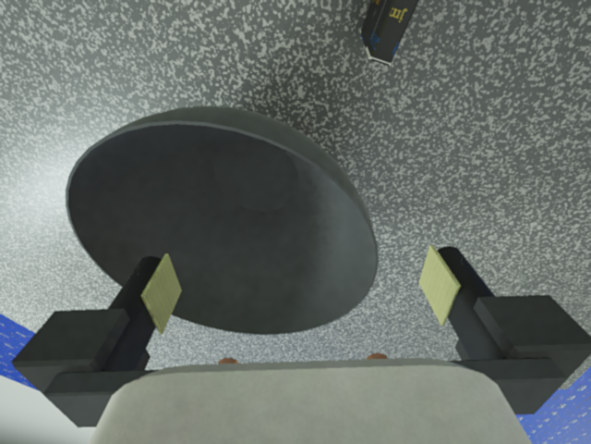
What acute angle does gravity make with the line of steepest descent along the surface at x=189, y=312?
approximately 4 degrees

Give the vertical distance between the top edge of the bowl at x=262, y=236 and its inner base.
approximately 86 mm

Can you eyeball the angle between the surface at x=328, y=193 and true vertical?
approximately 39 degrees

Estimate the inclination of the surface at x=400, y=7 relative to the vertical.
approximately 90 degrees

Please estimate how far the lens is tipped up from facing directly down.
approximately 43 degrees

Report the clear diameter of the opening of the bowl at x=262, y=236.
approximately 163 mm

